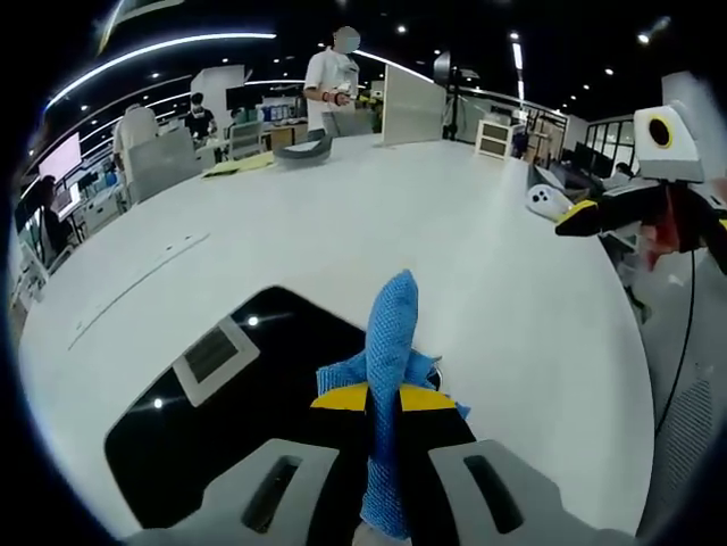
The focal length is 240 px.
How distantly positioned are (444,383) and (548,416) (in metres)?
0.08

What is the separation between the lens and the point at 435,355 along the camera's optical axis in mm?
154

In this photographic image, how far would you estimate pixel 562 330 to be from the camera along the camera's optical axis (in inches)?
6.59

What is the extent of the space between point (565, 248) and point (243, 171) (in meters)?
0.79

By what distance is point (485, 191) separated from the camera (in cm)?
45.8

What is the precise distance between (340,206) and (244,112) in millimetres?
3843

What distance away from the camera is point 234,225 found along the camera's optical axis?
295mm

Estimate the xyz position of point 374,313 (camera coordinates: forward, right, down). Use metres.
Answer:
(0.124, -0.001, 0.018)

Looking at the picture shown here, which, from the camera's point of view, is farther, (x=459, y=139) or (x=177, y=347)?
(x=459, y=139)

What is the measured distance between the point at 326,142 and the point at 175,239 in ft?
1.51

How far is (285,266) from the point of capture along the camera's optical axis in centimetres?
22.4

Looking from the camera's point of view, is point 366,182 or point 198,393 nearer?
point 198,393

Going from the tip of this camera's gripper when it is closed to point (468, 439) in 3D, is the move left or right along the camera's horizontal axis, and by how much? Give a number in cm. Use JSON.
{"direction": "right", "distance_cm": 3.2}

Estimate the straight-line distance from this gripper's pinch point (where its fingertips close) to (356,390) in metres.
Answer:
0.03

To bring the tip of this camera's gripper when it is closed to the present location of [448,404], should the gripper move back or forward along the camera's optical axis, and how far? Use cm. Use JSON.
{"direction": "back", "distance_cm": 4.1}

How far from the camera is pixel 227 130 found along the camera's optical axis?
116.99 inches

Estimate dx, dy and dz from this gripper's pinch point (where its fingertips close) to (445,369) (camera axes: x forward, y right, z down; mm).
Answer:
(21, 48, 9)

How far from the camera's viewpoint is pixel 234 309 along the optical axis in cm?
16.8

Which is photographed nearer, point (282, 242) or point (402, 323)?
point (402, 323)

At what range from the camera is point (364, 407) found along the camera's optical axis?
0.268 feet

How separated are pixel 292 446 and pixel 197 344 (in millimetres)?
138

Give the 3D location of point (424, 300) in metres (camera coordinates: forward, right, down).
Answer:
(0.195, 0.039, 0.018)

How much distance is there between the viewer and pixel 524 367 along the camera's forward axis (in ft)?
0.47

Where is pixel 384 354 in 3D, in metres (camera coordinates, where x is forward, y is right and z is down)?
(0.107, 0.004, 0.035)

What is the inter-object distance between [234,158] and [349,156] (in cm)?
236.5

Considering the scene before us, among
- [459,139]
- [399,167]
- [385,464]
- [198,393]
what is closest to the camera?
[385,464]

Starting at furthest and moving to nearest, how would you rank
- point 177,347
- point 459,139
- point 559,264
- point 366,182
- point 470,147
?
point 459,139 > point 470,147 > point 366,182 > point 559,264 > point 177,347
